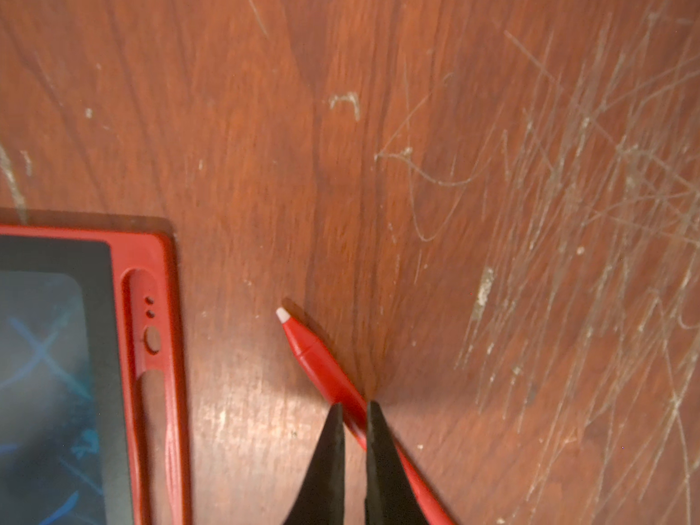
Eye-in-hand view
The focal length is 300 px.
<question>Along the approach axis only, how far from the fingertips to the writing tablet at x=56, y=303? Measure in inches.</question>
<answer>0.4</answer>
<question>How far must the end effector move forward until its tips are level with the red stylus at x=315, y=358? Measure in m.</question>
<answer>0.008</answer>
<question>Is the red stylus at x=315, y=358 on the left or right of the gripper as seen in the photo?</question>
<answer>left</answer>
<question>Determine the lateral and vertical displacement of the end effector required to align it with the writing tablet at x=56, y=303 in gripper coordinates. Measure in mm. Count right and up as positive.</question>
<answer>[-90, 35]</answer>
